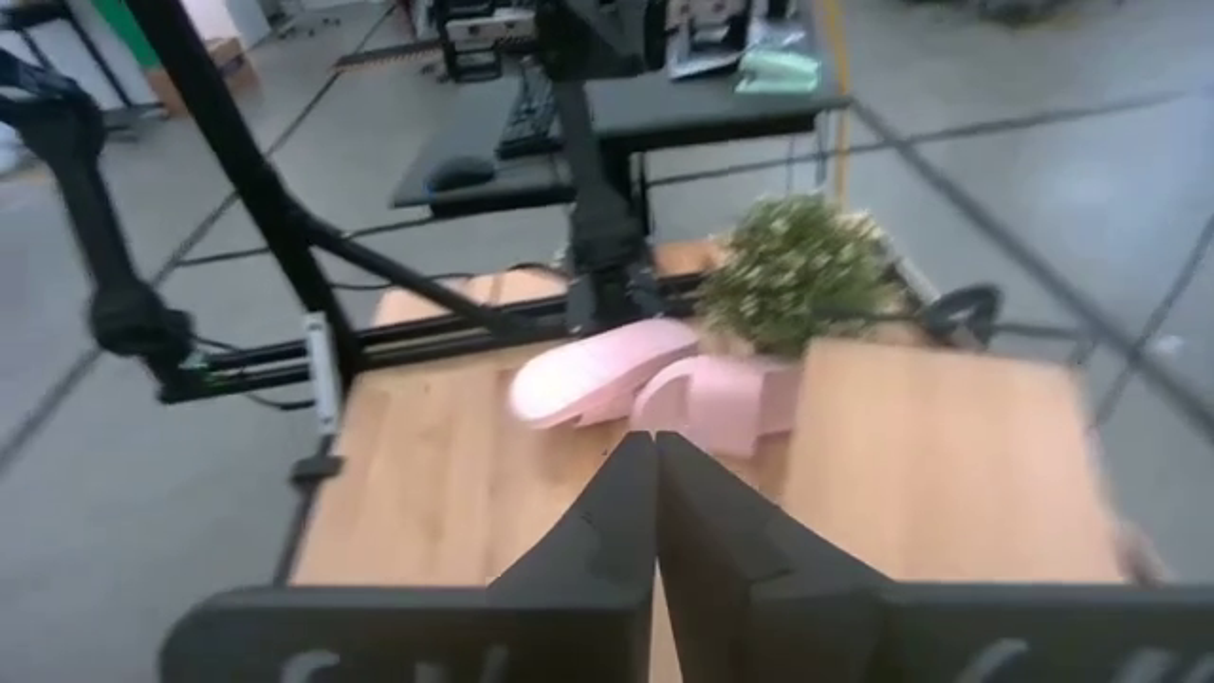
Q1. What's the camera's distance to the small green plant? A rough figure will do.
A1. 57 cm

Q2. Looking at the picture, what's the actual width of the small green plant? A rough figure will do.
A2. 15 cm

